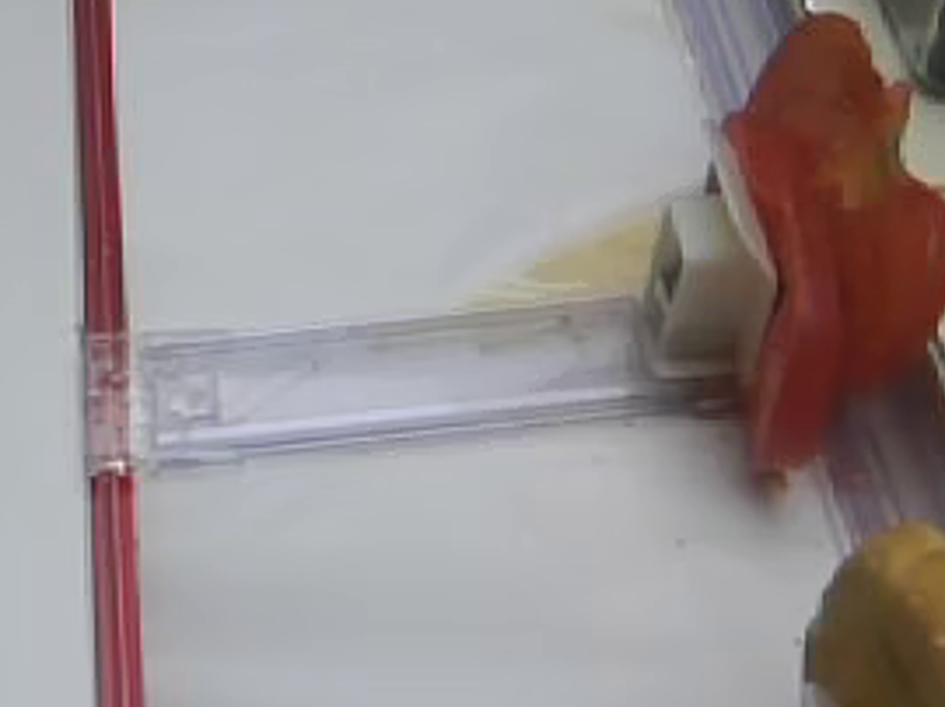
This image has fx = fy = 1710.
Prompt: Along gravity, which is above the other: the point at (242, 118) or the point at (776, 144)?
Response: the point at (776, 144)

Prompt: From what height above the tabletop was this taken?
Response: 32.6 centimeters

